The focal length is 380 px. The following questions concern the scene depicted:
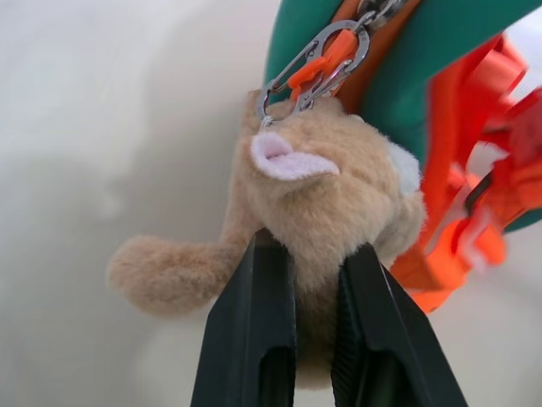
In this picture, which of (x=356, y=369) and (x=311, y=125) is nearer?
(x=356, y=369)

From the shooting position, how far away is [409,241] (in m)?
0.096

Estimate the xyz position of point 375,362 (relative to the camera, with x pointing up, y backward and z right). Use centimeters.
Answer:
(-2.6, -6.0, 1.7)

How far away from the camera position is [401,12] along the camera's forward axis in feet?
0.279

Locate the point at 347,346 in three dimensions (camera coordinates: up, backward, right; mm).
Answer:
(-25, -64, 13)

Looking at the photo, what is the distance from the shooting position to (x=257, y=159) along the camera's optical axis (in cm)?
7.6

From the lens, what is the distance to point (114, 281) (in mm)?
90

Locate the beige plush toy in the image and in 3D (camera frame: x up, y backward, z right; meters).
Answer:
(318, 193), at (0.002, -0.073, 0.009)

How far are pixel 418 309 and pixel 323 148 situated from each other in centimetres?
3.8

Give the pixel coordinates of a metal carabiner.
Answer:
[305,65]

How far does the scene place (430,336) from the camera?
0.211 ft

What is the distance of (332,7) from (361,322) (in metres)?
0.075

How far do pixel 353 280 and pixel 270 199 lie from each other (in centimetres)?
2.3

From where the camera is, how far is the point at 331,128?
88 mm

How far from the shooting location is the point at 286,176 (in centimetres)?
7.2

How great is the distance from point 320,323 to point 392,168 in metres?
0.038

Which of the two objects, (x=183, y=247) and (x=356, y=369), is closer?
(x=356, y=369)

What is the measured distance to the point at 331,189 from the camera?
0.242ft

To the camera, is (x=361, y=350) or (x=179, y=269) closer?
(x=361, y=350)

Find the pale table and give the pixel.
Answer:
(96, 122)
